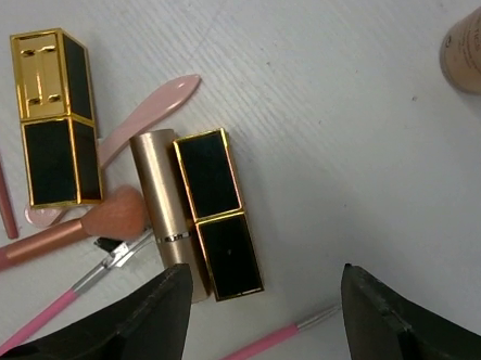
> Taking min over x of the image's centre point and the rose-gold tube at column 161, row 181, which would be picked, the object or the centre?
the object
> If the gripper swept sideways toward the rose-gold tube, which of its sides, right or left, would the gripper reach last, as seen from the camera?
left
